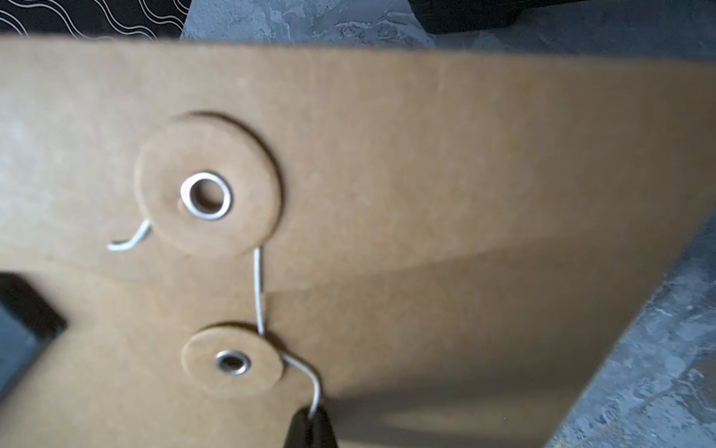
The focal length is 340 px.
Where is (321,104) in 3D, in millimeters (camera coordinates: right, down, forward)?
(-6, -16, 51)

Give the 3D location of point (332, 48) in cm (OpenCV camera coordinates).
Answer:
(-0.4, -2.2, 4.7)

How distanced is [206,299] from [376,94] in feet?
0.164

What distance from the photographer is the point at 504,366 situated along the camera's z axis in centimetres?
8.1

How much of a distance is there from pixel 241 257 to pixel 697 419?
24.1 centimetres

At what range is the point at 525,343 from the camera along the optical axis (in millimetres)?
78

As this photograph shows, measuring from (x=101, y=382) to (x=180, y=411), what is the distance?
0.022m

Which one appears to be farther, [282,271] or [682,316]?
[682,316]

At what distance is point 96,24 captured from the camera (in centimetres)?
47.2

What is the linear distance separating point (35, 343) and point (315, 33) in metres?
0.372

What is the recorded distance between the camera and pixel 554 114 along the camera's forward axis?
2.13 inches

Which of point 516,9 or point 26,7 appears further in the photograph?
point 26,7

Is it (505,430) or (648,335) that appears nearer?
(505,430)

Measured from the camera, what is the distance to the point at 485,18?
26.1cm

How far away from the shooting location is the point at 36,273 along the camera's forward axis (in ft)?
0.205

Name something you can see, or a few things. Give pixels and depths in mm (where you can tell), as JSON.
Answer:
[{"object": "thin white string", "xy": [259, 288]}, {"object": "large disc", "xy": [246, 187], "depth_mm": 54}, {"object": "small disc", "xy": [204, 362], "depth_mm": 74}]

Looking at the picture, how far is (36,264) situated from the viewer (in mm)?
61

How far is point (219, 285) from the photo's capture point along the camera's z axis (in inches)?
2.59
